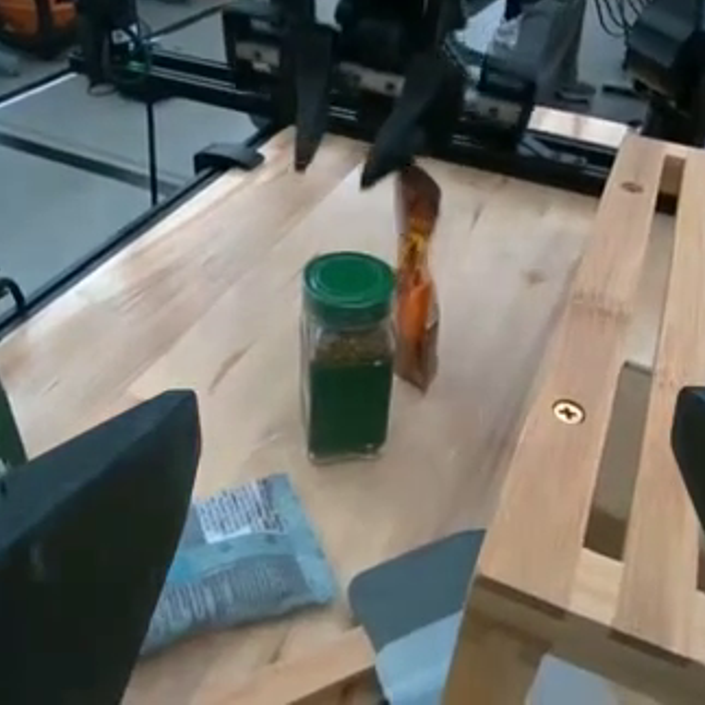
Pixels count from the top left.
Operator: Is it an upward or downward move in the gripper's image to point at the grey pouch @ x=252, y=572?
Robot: down
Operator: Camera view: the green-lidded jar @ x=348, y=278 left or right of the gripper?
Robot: left
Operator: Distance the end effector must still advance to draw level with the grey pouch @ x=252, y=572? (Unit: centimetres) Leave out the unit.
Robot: 15.3
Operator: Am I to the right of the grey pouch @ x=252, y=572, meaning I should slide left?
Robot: yes
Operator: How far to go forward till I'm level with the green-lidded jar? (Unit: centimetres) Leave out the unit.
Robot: 22.1
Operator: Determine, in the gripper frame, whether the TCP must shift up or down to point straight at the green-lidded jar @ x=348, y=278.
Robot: down
